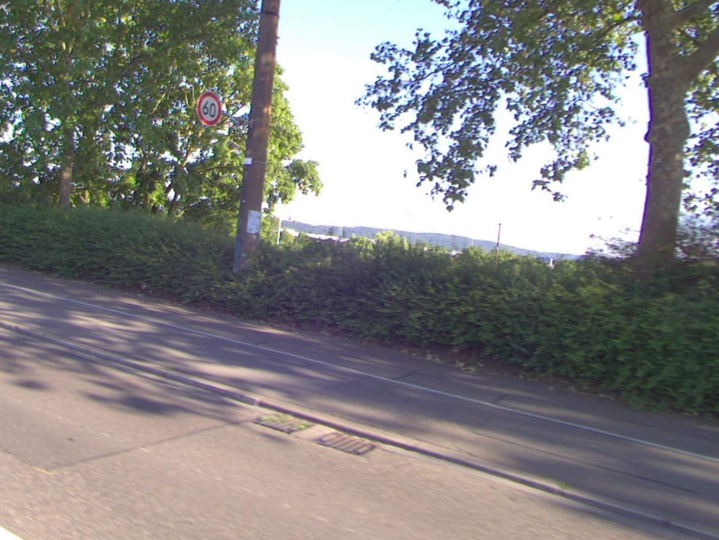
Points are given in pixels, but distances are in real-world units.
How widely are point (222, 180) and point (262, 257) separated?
1570cm

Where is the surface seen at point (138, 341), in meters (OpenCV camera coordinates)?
(-2.94, 0.92, 8.07)

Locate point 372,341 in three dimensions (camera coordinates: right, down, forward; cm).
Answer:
(20, 110, 1011)

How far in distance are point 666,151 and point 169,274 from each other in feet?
29.8

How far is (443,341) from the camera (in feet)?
32.1

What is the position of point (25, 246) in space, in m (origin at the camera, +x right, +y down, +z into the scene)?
(-7.99, -0.54, 14.36)

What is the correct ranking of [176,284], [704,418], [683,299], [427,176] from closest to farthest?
[704,418], [683,299], [427,176], [176,284]

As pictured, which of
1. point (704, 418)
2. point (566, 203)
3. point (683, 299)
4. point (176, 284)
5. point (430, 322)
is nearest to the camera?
point (704, 418)

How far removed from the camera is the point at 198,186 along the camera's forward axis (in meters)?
20.2

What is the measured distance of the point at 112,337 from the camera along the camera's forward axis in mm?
8080

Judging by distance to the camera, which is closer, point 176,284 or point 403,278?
point 403,278

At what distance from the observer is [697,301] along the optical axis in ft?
29.0

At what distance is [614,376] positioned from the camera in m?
8.58

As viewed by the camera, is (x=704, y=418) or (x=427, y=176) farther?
(x=427, y=176)

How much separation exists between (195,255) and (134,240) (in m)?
1.80

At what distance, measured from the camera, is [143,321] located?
9.58m

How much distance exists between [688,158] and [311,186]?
52.9 ft

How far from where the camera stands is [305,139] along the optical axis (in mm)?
28980

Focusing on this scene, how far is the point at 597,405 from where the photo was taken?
26.4ft

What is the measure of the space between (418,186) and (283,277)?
2.95 meters

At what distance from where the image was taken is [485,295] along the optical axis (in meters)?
9.56

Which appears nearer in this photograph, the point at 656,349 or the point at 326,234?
the point at 656,349

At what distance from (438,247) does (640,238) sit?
326 cm
